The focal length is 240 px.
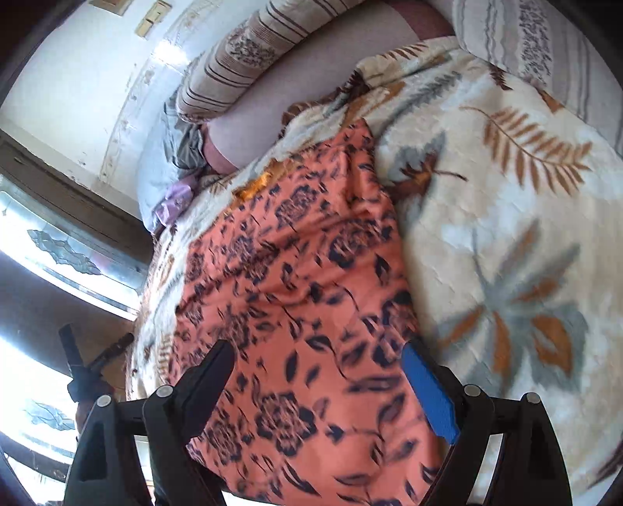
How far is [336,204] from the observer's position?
0.282 meters

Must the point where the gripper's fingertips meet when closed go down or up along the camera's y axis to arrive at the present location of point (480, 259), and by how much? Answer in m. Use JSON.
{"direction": "up", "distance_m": 0.048}

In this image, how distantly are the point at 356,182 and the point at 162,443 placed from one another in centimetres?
30.0

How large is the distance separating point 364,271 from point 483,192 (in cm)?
14.2

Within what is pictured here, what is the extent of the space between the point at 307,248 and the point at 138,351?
0.725 metres

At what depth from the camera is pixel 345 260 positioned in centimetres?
24.0

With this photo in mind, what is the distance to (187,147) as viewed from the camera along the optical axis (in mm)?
625

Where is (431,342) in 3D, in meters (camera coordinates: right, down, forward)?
(0.088, 0.053, 0.163)

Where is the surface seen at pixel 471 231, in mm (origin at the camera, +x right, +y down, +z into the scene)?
(135, -36, 173)

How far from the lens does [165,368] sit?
416 mm

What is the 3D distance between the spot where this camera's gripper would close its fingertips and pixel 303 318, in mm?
117

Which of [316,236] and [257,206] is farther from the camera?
[257,206]

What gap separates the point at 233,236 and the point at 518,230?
1.400 feet

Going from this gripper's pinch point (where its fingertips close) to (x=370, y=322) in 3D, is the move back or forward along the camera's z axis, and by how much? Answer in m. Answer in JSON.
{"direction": "forward", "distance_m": 0.064}

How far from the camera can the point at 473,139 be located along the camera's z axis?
0.632 ft

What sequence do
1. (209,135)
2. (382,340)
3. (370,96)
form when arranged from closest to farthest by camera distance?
(382,340) < (370,96) < (209,135)

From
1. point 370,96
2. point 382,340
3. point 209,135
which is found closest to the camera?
point 382,340

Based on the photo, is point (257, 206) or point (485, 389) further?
point (257, 206)

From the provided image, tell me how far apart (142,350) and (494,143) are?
931 millimetres

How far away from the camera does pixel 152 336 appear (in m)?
0.563

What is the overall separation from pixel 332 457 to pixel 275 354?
0.417ft

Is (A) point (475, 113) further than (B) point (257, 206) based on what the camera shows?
No

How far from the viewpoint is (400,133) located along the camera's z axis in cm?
27.8

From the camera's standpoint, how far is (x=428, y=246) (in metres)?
0.199

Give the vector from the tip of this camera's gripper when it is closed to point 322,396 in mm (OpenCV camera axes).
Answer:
(5, 72, 63)

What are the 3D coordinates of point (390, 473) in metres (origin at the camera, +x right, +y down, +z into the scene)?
(0.056, 0.150, 0.126)

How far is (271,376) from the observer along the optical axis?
239mm
